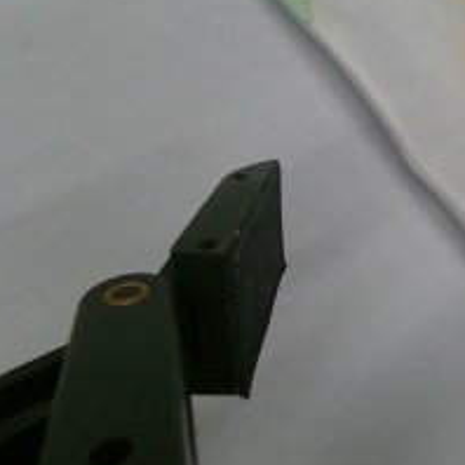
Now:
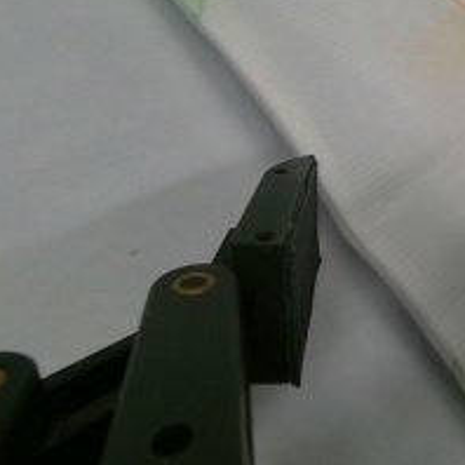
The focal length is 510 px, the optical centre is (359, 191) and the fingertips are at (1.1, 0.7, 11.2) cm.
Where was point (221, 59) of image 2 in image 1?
[325, 53]
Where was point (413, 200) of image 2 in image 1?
[457, 147]
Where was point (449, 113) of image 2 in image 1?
out of view
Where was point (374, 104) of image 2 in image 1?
[427, 82]
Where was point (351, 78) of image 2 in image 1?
[410, 65]
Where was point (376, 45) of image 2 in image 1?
[426, 42]
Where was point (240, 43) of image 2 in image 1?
[337, 42]
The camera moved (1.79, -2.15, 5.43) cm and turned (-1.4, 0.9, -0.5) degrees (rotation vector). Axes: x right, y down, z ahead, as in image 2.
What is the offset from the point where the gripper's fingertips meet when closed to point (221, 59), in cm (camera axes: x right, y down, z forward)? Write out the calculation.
In image 1: (325, 53)
Lens distortion: small
Without the rotation = (325, 53) rotated by (1.4, -0.9, 0.5) degrees = (318, 39)
Disparity in x = 318 − 221 = 97 px
Pixels from centre = 318 − 359 = -41 px
Depth = (focal length × move right − pixels from centre × move ahead) / disparity = (510 × 1.79 − (-41) × 5.43) / 97 = (912.9 − (-222.63)) / 97 = 1135.53 / 97 = 11.7 cm
Right of the camera = (x − centre x) × depth / focal length = (221 − 359) × 11.7 / 510 = -3.2 cm
Down from the camera = (y − centre y) × depth / focal length = (59 − 191) × 11.7 / 510 = -3.0 cm
From the fingertips = (right, down, depth) − fingertips = (-3.2, -3.0, 11.7) − (1.1, 0.7, 11.2) = (-4.3, -3.7, 0.5) cm
Would closing now pinch that exact spot? no
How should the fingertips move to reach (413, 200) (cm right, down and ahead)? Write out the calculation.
In image 1: (457, 147)
Lens distortion: small
Without the rotation = (457, 147) rotated by (1.4, -0.9, 0.5) degrees = (449, 135)
Disparity in y = 135 − 200 = -65 px
Pixels from centre = 135 − 191 = -56 px
Depth = (focal length × move down − pixels from centre × move ahead) / disparity = (510 × (-2.15) − (-56) × 5.43) / (-65) = (-1096.5 − (-304.08)) / (-65) = -792.42 / (-65) = 12.2 cm
Right of the camera = (x − centre x) × depth / focal length = (413 − 359) × 12.2 / 510 = 1.3 cm
Down from the camera = (y − centre y) × depth / focal length = (200 − 191) × 12.2 / 510 = 0.2 cm
From the fingertips = (right, down, depth) − fingertips = (1.3, 0.2, 12.2) − (1.1, 0.7, 11.2) = (0.2, -0.5, 1.0) cm
Would closing now pinch that exact spot? maybe
